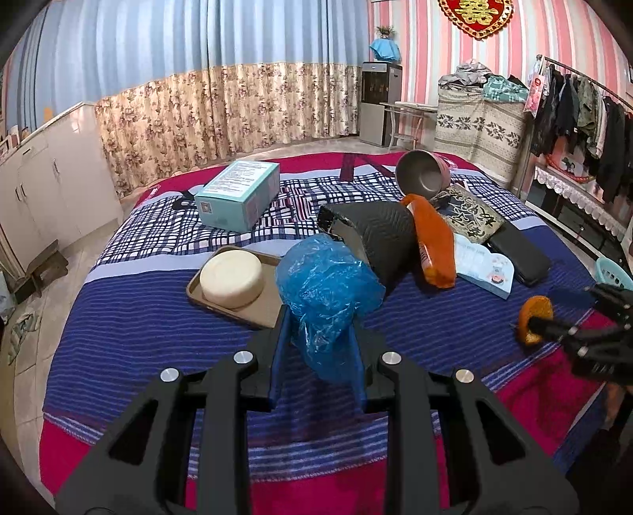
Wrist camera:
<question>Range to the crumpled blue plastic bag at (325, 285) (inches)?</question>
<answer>Approx. 4.3 in.</answer>
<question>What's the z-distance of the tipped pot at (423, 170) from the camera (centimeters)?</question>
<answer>Approx. 33.0 cm.</answer>
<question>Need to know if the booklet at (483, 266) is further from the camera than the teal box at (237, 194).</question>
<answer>No.</answer>
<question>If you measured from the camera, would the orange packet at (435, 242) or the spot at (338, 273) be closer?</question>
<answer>The spot at (338, 273).</answer>
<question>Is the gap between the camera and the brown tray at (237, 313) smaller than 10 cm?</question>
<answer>No.</answer>
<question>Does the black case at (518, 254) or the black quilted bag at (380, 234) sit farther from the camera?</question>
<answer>The black case.</answer>
